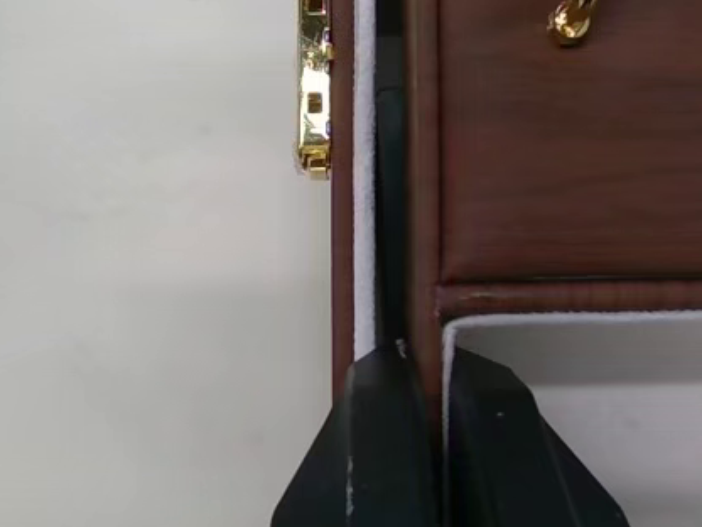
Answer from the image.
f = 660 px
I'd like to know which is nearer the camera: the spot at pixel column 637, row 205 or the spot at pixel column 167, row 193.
The spot at pixel column 637, row 205.

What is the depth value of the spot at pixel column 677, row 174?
Roughly 3.3 in.

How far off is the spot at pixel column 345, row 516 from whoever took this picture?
Roughly 2.5 in.

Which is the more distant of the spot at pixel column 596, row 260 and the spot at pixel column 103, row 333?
The spot at pixel column 103, row 333.

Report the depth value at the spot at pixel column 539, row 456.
Roughly 2.6 in.

